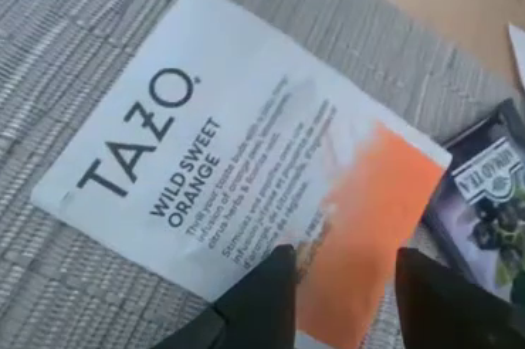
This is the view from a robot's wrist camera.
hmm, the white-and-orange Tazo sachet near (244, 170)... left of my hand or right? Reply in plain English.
To grasp the white-and-orange Tazo sachet near (244, 170), the jaws have to slide left.
